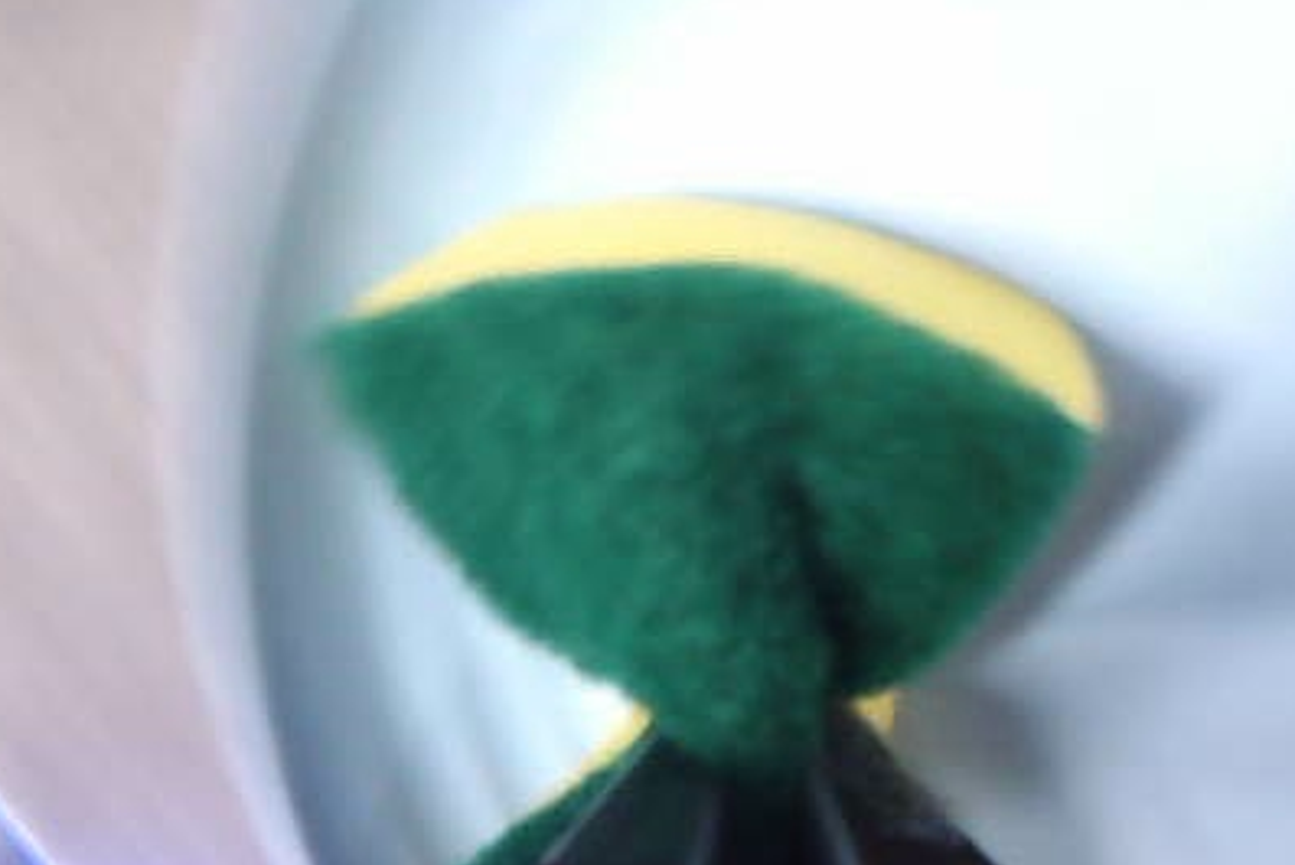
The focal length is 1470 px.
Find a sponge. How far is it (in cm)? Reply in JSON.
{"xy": [742, 452], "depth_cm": 15.4}
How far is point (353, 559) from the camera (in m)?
0.205
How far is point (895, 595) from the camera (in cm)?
15.4
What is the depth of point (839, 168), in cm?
17.2
